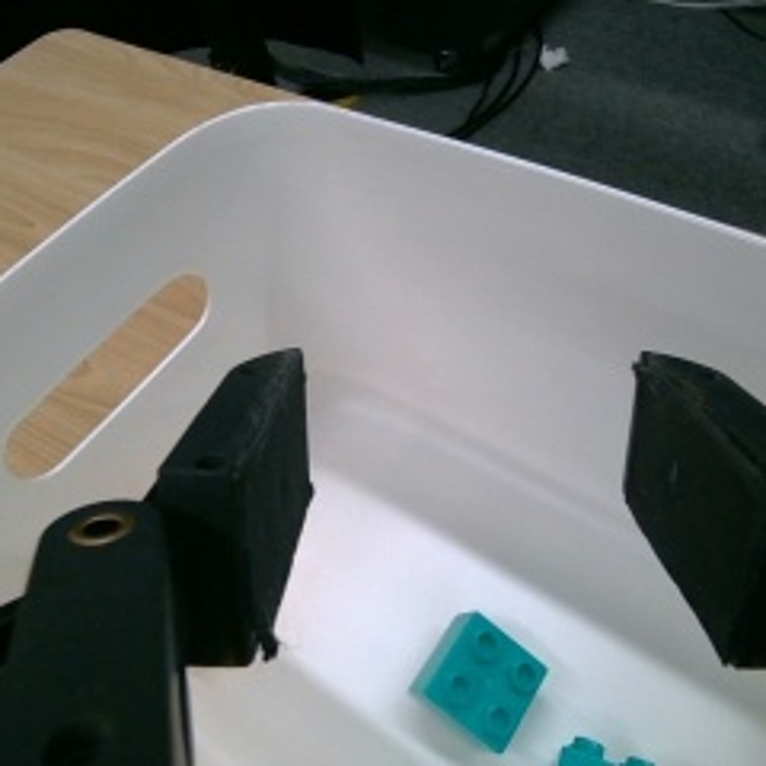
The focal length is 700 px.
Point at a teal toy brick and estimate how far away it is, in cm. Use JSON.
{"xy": [477, 681], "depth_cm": 22.5}
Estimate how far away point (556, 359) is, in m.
0.229
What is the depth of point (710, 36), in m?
1.670
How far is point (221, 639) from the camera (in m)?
0.075
